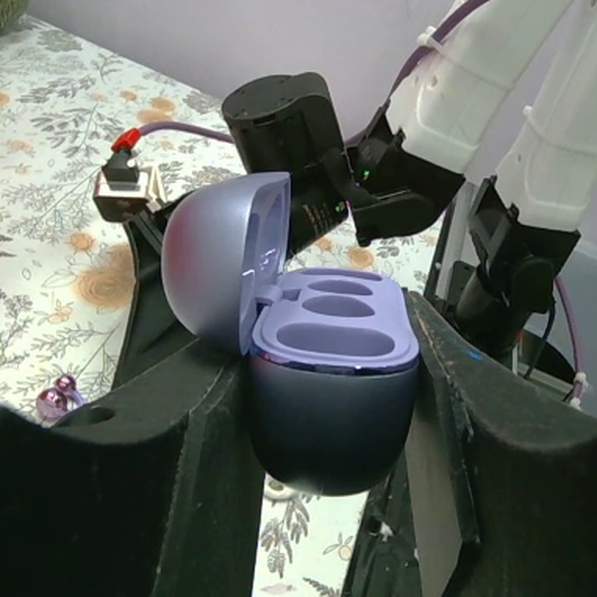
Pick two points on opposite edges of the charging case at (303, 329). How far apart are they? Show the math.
True size: about 5.3 cm
Edges: (218, 183), (387, 472)
Size in pixels = sqrt((387 - 218)^2 + (472 - 183)^2) = 335 px
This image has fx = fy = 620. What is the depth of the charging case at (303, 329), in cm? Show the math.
Distance = focal length * true size / size in pixels = 620 * 5.3 / 335 = 9.8 cm
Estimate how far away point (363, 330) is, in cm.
10.1
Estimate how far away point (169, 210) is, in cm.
41.1
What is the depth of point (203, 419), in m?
0.074
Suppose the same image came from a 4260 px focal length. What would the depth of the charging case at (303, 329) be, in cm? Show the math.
Distance = focal length * true size / size in pixels = 4260 * 5.3 / 335 = 67.4 cm
